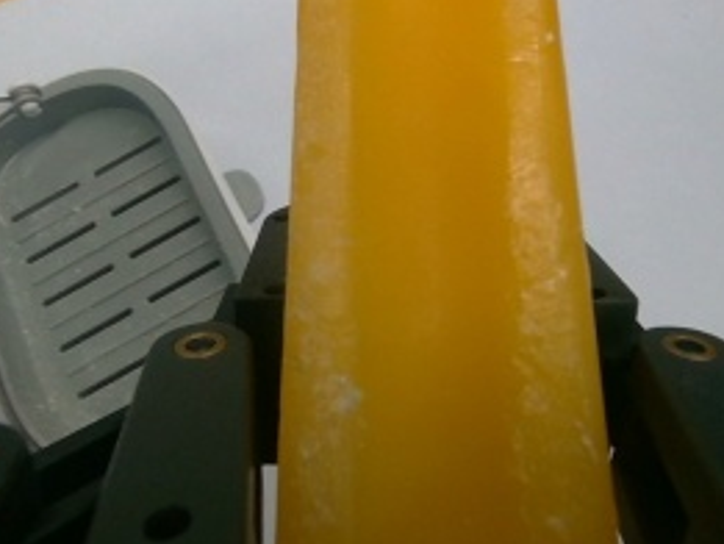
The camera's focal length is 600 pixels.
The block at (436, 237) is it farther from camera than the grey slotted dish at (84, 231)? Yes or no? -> No
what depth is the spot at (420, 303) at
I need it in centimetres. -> 7.1 centimetres
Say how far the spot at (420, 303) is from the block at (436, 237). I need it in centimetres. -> 0.8 centimetres
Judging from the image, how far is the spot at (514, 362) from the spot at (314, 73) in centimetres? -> 4.5 centimetres
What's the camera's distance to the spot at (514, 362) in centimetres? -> 6.9 centimetres
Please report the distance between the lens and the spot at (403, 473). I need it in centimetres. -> 6.7 centimetres
